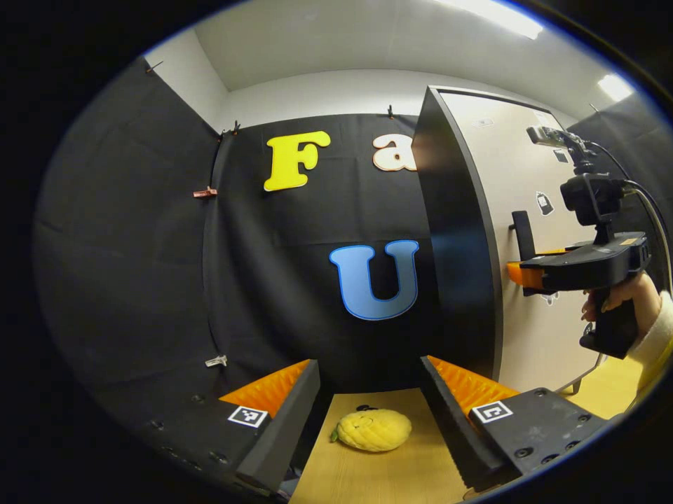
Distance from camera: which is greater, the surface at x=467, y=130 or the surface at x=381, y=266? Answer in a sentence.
The surface at x=381, y=266 lies farther out.
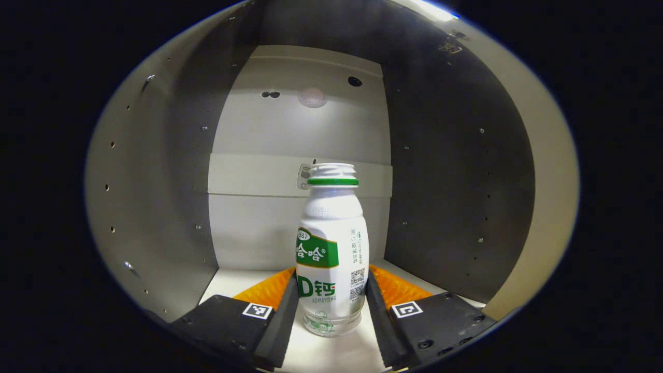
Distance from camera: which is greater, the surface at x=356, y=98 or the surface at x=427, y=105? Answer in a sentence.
The surface at x=356, y=98 lies farther out.
